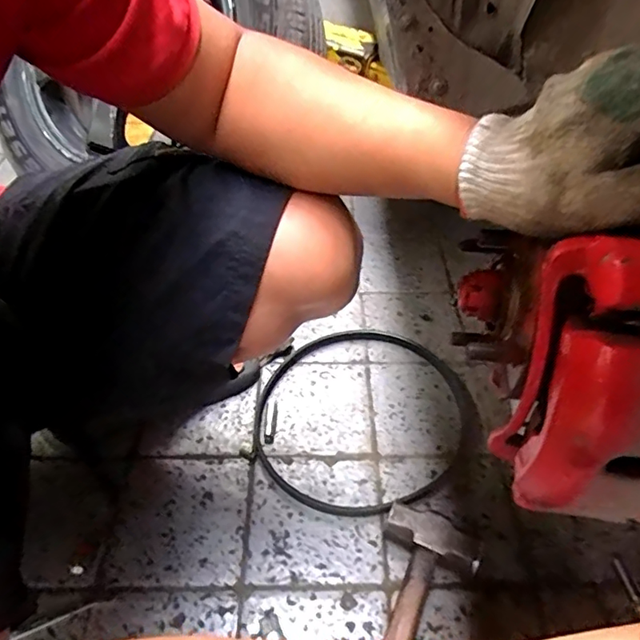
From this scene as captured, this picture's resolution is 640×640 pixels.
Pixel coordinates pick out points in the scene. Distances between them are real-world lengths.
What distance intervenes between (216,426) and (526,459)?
47.3 cm

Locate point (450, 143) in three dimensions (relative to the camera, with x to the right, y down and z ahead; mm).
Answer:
(75, -101, 298)

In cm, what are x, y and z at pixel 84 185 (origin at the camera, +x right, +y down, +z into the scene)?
(-18.6, -10.7, 41.1)

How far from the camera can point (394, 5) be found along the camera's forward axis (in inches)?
21.73

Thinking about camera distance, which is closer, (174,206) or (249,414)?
(174,206)

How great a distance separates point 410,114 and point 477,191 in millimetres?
73

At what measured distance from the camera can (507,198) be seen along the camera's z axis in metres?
0.273

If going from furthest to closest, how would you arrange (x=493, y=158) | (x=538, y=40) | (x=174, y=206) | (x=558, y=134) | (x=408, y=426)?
(x=408, y=426)
(x=538, y=40)
(x=174, y=206)
(x=493, y=158)
(x=558, y=134)

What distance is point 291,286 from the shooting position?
1.279ft

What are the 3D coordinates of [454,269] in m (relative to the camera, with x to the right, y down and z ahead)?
(0.241, -0.091, 0.935)

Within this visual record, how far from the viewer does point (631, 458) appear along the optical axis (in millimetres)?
243

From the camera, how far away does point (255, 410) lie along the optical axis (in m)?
0.708

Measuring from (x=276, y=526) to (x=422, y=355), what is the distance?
32.8 cm

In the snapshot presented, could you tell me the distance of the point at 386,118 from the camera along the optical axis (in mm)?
325

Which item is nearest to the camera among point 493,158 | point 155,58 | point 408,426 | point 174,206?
point 493,158

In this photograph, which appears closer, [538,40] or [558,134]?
[558,134]

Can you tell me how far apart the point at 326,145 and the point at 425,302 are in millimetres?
547

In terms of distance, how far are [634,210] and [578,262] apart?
33mm

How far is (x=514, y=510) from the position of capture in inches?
24.02

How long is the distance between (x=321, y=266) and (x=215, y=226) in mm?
82

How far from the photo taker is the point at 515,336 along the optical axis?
321 mm

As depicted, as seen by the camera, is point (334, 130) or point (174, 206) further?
point (174, 206)

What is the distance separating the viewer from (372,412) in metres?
0.709
